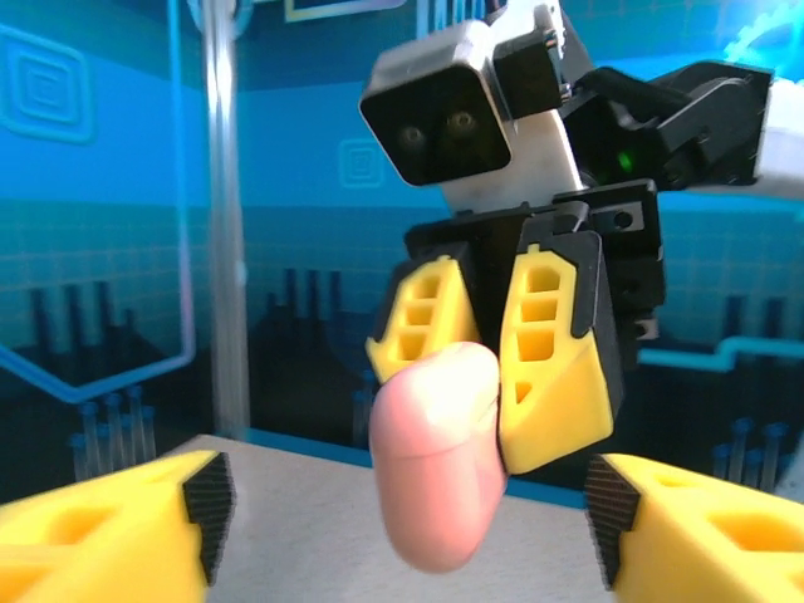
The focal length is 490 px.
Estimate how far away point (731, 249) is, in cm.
61.7
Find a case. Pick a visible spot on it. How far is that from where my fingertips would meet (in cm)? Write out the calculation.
Where the fingertips would meet: pixel (408, 480), depth ≈ 9.3 cm
Case: pixel (432, 466), depth ≈ 10.1 cm
Forward = object depth - fingertip depth = 10.1 - 9.3 = 0.8 cm
Right of the fingertips ≈ 0.5 cm
Down from the fingertips ≈ 0.0 cm
Distance = √(forward² + right² + down²) = √(0.8² + 0.5² + 0.0²) = 0.9 cm
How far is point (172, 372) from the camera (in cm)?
79.5
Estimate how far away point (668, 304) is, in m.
0.649
